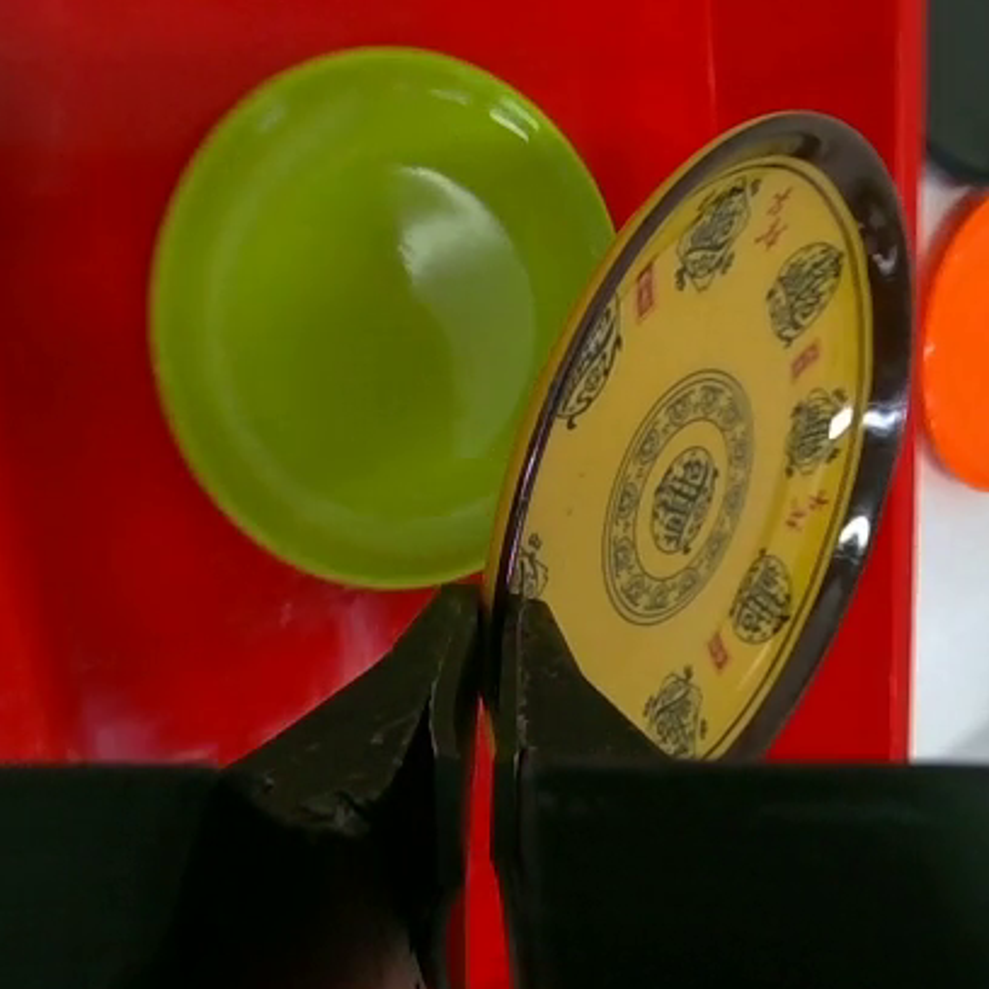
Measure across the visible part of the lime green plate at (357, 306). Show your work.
Physical size ~ 14.6 cm
Opposite edges: (264, 546), (454, 58)
Size in pixels = sqrt((454 - 264)**2 + (546 - 58)**2) = 524 px
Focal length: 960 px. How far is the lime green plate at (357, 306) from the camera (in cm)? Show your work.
Depth = focal length * physical size / size in pixels = 960 * 14.6 / 524 = 26.7 cm
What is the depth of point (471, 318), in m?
0.293
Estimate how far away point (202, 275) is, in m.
0.242
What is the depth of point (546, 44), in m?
0.302
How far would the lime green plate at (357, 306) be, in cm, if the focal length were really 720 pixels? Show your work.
Depth = focal length * physical size / size in pixels = 720 * 14.6 / 524 = 20.1 cm
